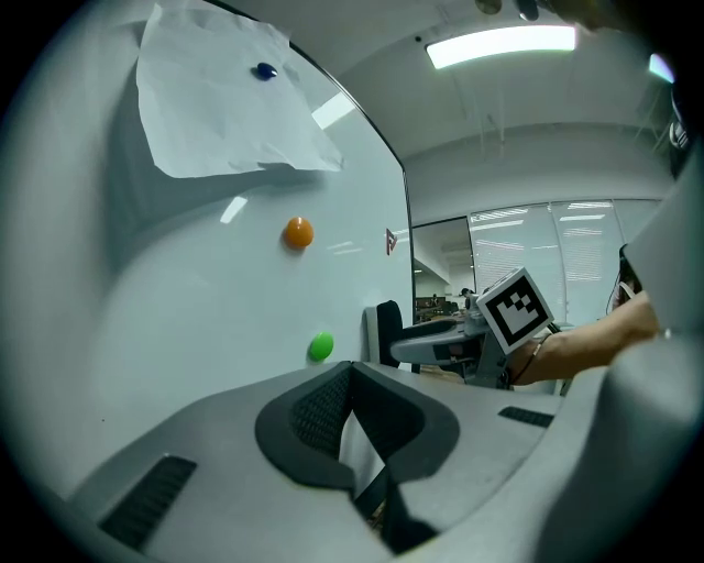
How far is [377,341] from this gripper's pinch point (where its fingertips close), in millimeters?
130

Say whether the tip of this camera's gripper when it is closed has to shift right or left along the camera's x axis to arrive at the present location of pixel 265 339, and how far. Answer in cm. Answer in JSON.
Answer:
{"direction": "left", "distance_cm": 7.9}

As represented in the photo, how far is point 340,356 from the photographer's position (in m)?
0.195

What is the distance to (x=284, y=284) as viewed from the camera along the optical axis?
144 mm

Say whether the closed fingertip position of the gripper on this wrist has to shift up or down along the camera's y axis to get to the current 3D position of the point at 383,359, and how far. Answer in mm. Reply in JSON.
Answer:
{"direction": "down", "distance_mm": 58}

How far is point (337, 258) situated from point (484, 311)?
0.175m

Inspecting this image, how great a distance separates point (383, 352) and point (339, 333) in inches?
3.01

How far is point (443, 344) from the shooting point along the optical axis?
0.564 feet

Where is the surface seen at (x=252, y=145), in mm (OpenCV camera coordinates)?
(-83, -114, 104)

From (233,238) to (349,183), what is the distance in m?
0.192

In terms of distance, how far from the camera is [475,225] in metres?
1.794

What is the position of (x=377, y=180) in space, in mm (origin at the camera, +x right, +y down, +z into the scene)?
(56, -213, 318)

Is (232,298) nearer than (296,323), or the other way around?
(232,298)

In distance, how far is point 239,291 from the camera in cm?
11.2

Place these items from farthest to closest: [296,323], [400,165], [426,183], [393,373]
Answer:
[426,183], [400,165], [296,323], [393,373]

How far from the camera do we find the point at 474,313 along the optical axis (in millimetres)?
178

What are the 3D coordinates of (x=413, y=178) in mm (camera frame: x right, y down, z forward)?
(941, -1572, 2222)

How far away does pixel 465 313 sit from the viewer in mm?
205

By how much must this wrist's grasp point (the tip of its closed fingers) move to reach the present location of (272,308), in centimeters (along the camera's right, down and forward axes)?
(-7.5, -3.0, 2.3)

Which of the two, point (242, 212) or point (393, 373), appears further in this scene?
point (242, 212)

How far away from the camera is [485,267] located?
5.675 ft

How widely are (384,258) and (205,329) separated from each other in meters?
0.283

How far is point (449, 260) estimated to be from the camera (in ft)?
7.729

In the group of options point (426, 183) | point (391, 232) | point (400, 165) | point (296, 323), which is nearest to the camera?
point (296, 323)

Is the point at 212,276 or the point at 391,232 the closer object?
the point at 212,276

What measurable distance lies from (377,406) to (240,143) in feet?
0.681

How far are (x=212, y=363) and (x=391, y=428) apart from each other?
0.121 meters
